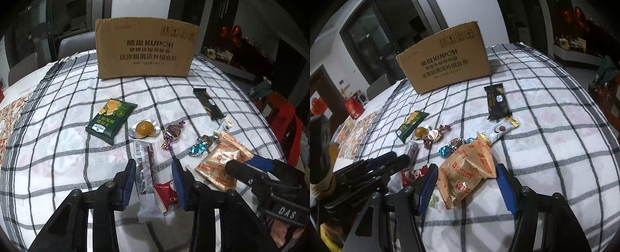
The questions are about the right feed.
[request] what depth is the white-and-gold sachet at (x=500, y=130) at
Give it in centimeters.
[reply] 16.4
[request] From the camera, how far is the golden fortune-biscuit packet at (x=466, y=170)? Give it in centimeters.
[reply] 11.7
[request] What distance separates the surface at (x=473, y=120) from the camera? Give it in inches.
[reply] 8.1
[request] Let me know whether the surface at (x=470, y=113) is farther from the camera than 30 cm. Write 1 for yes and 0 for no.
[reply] 0
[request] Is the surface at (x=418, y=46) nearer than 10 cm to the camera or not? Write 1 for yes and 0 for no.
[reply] 0
